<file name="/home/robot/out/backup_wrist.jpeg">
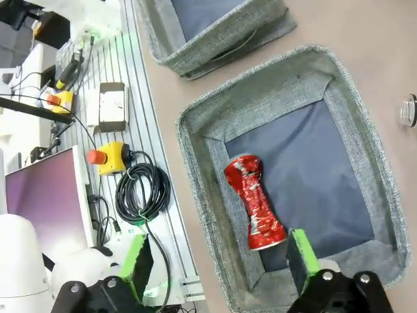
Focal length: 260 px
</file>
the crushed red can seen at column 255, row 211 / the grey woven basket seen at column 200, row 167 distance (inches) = 4
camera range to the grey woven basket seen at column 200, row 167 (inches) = 14
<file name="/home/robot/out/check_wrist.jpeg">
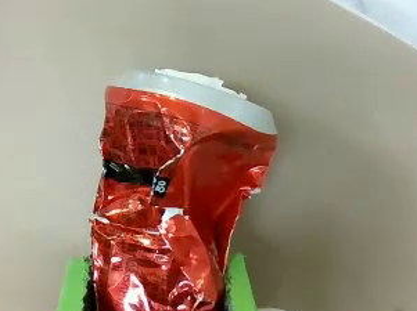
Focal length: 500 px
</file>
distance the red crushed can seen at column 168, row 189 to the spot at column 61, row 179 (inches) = 3
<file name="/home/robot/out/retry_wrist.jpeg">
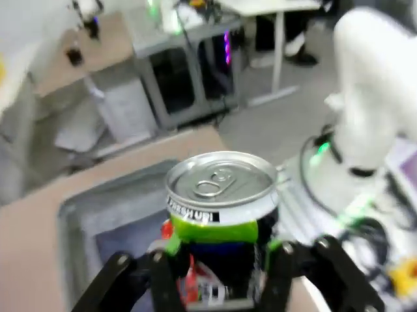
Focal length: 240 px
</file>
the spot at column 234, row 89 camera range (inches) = 61
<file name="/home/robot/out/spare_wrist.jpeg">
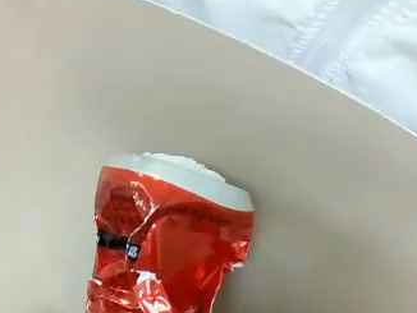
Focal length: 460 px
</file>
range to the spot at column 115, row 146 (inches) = 7
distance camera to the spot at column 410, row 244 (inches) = 7
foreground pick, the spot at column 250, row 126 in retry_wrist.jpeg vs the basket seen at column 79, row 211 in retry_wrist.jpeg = basket seen at column 79, row 211 in retry_wrist.jpeg
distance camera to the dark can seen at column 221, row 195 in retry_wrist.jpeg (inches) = 4
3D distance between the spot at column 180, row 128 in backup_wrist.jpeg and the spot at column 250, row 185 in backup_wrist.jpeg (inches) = 5
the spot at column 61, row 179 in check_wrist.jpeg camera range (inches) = 7
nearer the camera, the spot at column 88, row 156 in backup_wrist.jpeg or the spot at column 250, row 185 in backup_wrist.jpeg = spot at column 250, row 185 in backup_wrist.jpeg
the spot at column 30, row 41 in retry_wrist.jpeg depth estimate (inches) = 68
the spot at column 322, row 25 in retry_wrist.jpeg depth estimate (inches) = 97
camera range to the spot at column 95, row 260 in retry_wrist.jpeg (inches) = 13
